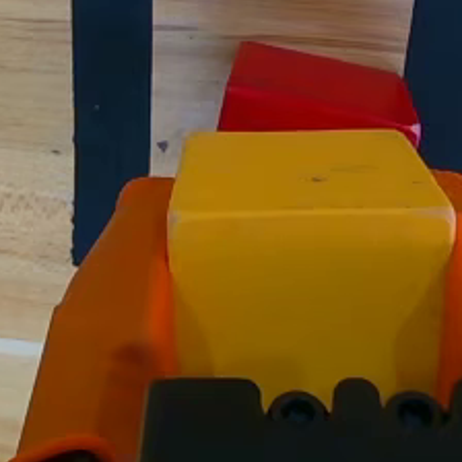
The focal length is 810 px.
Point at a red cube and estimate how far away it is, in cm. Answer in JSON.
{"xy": [316, 87], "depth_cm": 17.7}
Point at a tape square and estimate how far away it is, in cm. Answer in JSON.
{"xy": [112, 56], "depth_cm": 20.0}
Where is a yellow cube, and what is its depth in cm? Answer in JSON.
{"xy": [312, 236], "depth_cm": 11.4}
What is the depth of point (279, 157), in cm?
13.2
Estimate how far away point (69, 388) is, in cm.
9.6
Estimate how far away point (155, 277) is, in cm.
11.4
